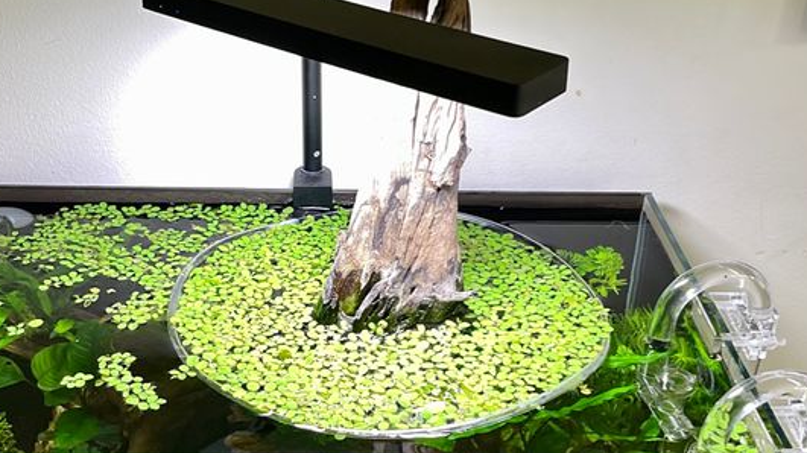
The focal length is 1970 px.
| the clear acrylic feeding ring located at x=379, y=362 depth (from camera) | 135 cm |
